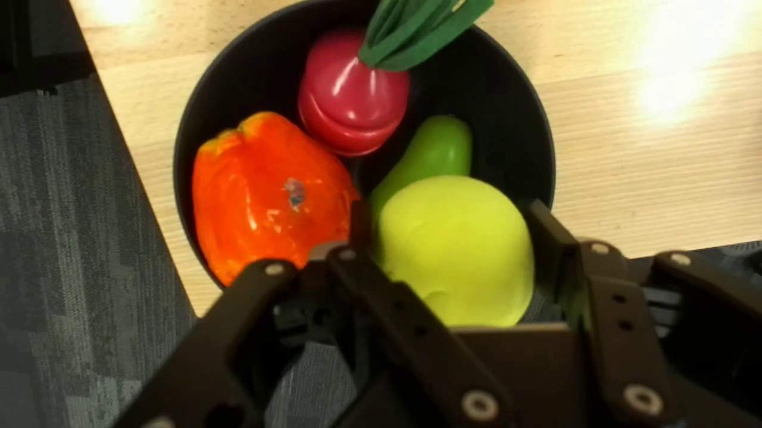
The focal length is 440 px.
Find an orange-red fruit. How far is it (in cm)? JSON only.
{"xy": [268, 196], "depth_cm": 17.7}
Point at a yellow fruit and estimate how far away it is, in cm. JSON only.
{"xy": [455, 256], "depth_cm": 13.6}
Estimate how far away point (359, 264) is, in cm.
11.0
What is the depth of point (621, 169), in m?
0.26
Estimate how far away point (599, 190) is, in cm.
26.4
